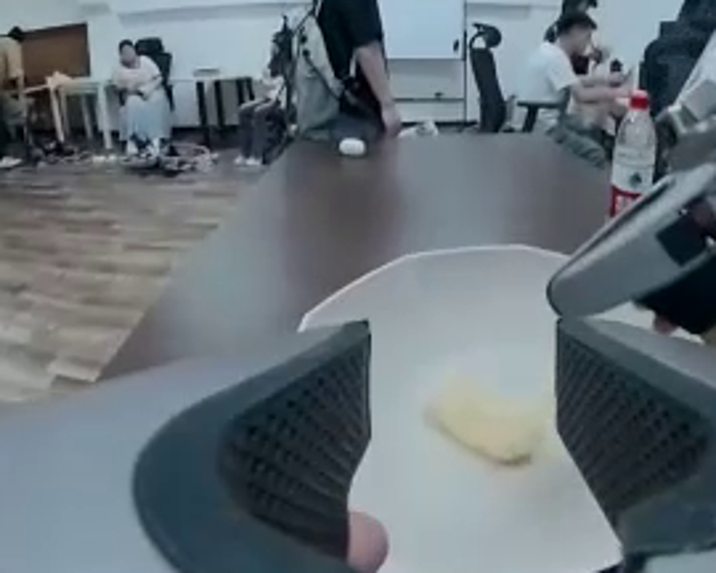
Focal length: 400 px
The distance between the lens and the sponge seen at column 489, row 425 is 0.350 m.
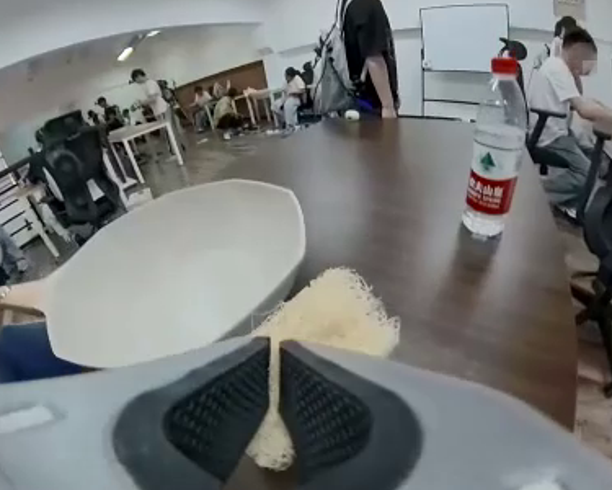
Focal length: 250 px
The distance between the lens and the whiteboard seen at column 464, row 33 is 2.692 m.
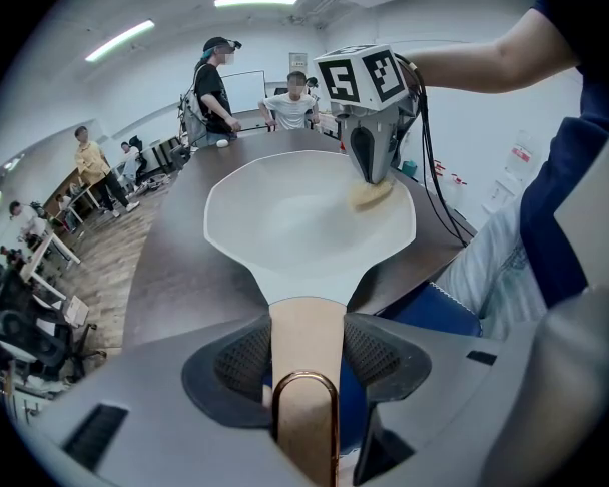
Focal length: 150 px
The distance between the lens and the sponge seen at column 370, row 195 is 0.242 m.
